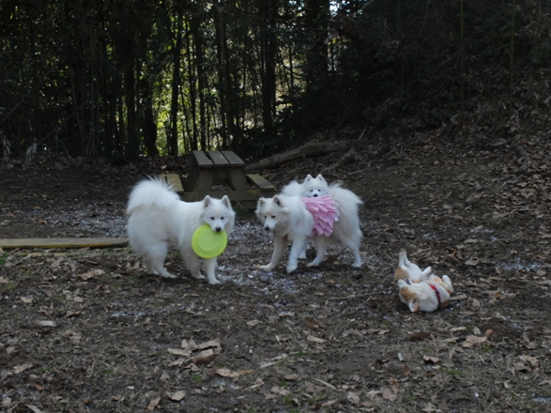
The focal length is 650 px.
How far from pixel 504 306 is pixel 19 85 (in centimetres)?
895

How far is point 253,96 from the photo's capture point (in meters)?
13.0

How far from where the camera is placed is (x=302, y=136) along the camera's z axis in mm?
12711

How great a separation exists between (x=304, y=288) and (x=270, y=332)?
3.40 feet

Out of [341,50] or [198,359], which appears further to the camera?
[341,50]

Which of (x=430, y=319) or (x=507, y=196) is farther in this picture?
(x=507, y=196)

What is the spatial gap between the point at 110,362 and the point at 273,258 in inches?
88.7

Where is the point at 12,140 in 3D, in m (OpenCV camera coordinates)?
(-4.37, -1.10, 10.76)

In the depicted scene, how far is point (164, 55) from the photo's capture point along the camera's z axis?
12103 mm

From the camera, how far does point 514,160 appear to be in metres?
8.69

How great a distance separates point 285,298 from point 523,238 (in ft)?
8.66

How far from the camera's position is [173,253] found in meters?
5.90

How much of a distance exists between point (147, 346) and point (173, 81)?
9.54m

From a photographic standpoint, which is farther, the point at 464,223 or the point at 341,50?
the point at 341,50

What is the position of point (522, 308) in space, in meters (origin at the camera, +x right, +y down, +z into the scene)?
(1.67, 0.69, 4.37)

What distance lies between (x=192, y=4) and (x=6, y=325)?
28.7 feet

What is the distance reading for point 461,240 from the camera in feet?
20.3

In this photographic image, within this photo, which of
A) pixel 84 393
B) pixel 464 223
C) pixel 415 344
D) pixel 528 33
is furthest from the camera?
pixel 528 33

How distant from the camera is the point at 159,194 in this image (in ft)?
16.1

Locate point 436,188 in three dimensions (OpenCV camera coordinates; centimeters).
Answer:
(207, -24, 834)

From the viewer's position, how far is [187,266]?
5063 mm

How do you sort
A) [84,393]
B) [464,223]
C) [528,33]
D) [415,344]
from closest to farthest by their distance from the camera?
[84,393] → [415,344] → [464,223] → [528,33]

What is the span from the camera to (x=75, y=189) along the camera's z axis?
9.29 metres
